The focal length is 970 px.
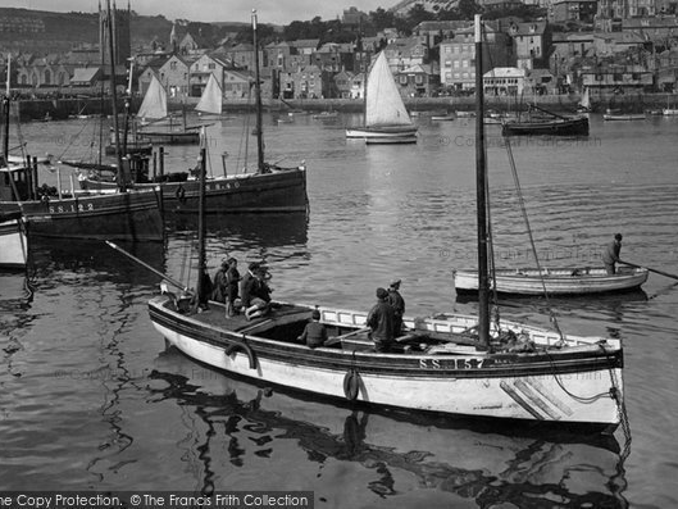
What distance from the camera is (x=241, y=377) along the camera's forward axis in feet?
84.8

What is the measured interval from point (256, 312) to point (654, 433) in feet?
34.7

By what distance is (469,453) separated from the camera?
20.7 metres

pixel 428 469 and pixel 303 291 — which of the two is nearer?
pixel 428 469

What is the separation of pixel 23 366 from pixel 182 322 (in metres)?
5.01

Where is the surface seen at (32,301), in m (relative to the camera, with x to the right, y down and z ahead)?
(-11.53, 1.79, 36.82)

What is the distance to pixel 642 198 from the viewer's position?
6325cm

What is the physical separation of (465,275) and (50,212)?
75.8ft

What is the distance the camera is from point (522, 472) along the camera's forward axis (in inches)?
777

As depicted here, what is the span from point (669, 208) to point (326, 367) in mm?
39958

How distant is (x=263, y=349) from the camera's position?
24570 millimetres

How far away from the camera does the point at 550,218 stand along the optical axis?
5534cm

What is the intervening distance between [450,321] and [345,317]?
3.07 m

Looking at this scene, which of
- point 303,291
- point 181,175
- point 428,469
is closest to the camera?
point 428,469

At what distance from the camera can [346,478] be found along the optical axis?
779 inches

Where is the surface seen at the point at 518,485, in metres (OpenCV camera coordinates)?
(3.53, 4.55, 19.16)

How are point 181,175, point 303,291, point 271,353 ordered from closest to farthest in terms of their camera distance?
point 271,353 → point 303,291 → point 181,175

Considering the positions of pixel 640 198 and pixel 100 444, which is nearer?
pixel 100 444

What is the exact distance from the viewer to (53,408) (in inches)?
954

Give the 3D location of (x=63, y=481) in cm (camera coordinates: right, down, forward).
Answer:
(-558, 460, 1981)

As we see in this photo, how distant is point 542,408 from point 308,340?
5955 mm

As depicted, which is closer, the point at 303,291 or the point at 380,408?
the point at 380,408

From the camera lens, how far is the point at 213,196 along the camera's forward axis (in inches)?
2252
